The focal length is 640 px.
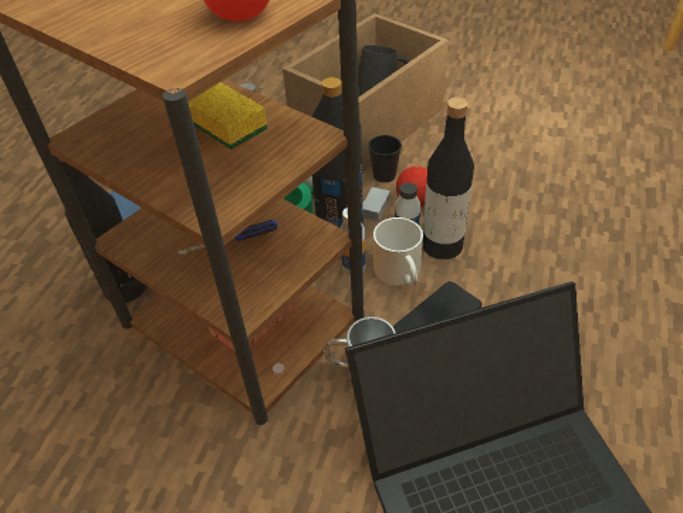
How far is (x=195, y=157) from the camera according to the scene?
0.595 metres

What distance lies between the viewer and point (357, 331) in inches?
37.48

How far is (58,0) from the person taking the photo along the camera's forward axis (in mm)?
689

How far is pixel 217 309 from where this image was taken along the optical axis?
2.792 ft

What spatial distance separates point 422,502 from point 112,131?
0.627 metres

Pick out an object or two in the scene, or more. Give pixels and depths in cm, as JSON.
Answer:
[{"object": "box", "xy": [375, 203], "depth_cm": 123.6}, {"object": "bottle", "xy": [447, 188], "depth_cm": 104.0}, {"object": "screwdriver", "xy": [246, 235], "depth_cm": 93.1}, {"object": "mug", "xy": [376, 66], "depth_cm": 140.0}]

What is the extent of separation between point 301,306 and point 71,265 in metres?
0.443

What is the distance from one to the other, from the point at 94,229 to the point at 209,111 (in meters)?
0.322

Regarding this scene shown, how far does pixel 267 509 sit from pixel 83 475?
0.268m

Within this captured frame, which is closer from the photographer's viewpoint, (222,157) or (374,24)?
(222,157)

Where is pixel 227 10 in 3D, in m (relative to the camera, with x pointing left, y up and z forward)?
(0.106, 0.229, 0.615)

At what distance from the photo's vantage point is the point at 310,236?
94.0 centimetres

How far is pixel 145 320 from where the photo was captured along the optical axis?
1.072 meters

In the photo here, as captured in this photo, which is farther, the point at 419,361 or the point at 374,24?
the point at 374,24

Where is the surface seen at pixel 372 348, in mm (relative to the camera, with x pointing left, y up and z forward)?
(-40, -118, 807)

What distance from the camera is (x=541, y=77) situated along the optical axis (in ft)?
5.162

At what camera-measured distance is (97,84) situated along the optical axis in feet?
5.312
